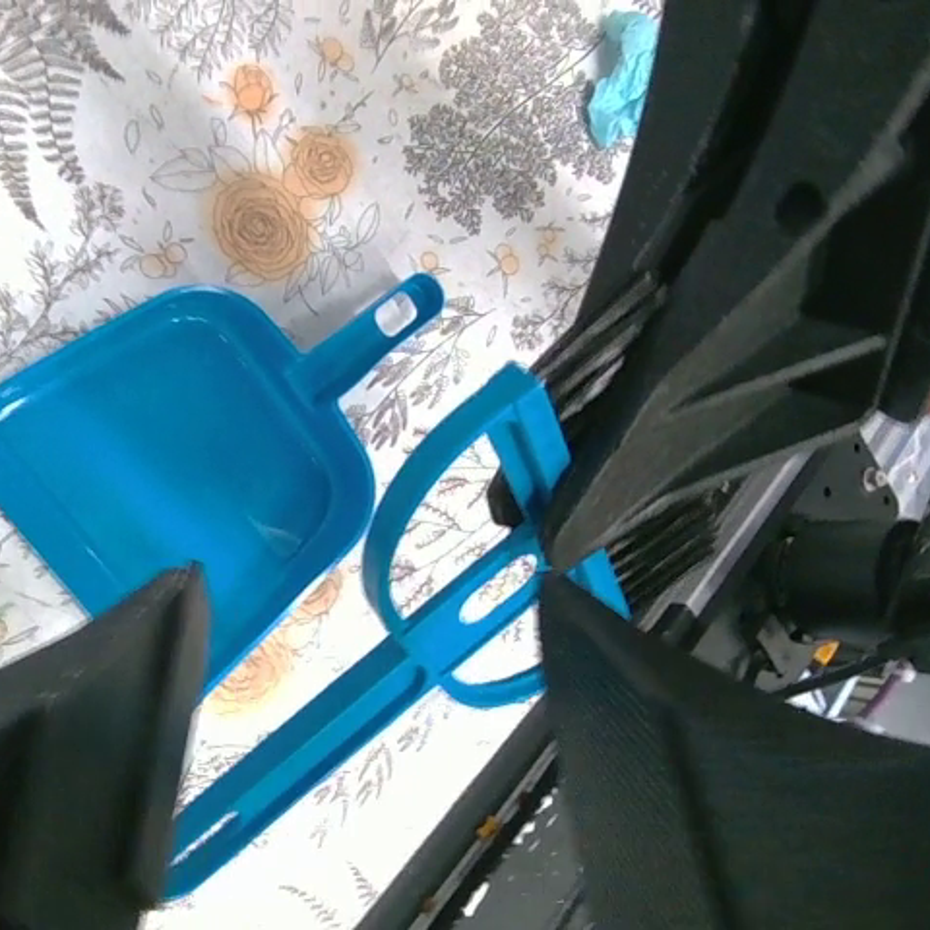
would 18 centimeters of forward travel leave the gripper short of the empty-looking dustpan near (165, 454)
No.

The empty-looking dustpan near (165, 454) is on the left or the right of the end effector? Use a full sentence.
Relative to the gripper, the empty-looking dustpan near (165, 454) is on the left.

